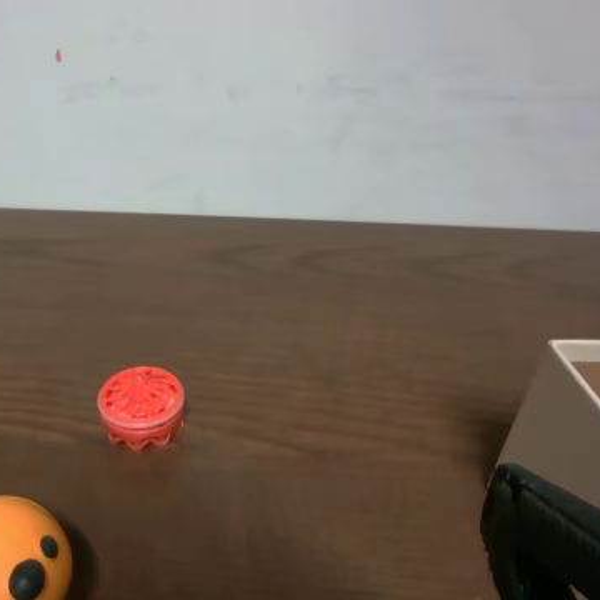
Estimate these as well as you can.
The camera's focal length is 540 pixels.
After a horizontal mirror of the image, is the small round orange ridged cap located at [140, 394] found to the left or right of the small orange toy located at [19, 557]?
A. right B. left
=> B
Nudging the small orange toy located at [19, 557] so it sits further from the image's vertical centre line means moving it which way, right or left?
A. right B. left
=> B
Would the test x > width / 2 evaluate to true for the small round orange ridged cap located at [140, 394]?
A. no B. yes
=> A
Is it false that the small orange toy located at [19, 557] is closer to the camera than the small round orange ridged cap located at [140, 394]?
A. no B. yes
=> A
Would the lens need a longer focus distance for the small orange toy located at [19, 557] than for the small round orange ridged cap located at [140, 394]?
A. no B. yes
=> A
